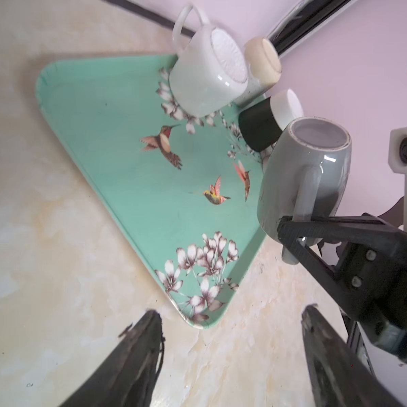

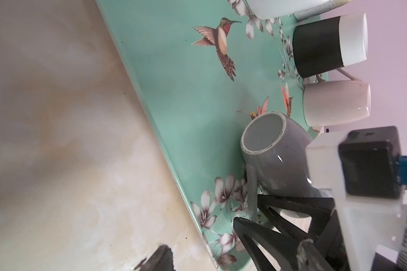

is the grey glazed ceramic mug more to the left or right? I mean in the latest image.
right
